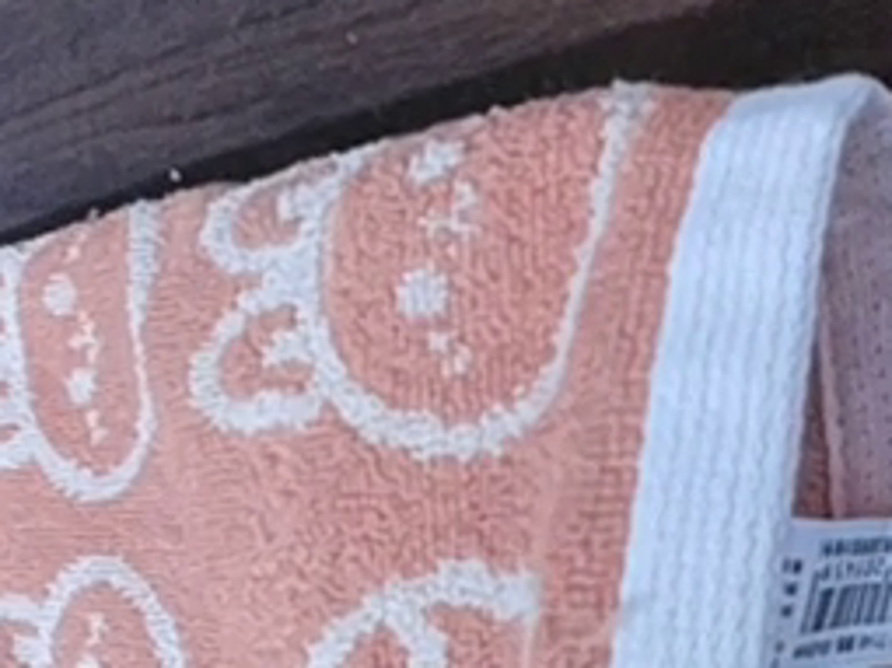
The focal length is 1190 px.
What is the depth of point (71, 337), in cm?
16.7
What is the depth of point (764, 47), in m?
0.133
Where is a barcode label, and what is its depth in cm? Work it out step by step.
Position in the image: (876, 592)
Opposite edges: (885, 522), (885, 666)
Apparent size = 666 - 522 = 144 px
True size ≈ 1.5 cm
Distance = focal length × true size / apparent size = 1190 × 1.5 / 144 = 12.4 cm
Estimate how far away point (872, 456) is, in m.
0.123
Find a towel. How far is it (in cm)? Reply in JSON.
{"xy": [232, 592], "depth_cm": 14.1}
